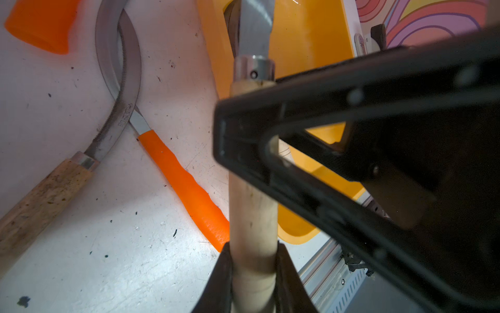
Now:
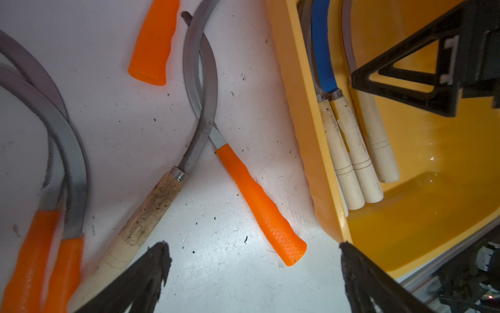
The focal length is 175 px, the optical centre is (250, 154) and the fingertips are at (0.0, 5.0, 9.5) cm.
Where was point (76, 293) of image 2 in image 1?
out of view
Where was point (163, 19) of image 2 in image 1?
out of view
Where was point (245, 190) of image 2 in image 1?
[174, 180]
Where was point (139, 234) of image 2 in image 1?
[16, 239]
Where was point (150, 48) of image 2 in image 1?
[44, 6]
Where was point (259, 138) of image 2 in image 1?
[189, 128]
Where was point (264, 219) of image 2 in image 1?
[196, 209]
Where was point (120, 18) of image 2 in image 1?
out of view
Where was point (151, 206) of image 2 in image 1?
[40, 199]
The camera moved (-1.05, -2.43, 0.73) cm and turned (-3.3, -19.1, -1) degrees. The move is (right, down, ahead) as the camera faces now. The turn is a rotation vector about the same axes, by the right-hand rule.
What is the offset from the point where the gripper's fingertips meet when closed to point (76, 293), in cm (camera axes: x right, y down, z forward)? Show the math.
In image 1: out of view, so can't triangulate
Depth ≈ 14.9 cm
Right of the camera ≈ -14.9 cm
Down from the camera ≈ 11.1 cm
Offset = (right, down, depth) - fingertips = (-14.9, 11.1, 14.9) - (0.0, 5.0, 9.5) = (-14.9, 6.1, 5.4) cm
If I closed now, would that point be between the fingertips? no
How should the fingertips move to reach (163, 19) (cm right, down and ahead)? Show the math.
In image 1: out of view, so can't triangulate
Depth ≈ 17.3 cm
Right of the camera ≈ -8.6 cm
Down from the camera ≈ -12.5 cm
Offset = (right, down, depth) - fingertips = (-8.6, -12.5, 17.3) - (0.0, 5.0, 9.5) = (-8.6, -17.5, 7.8) cm
If I closed now, would that point be between the fingertips? no
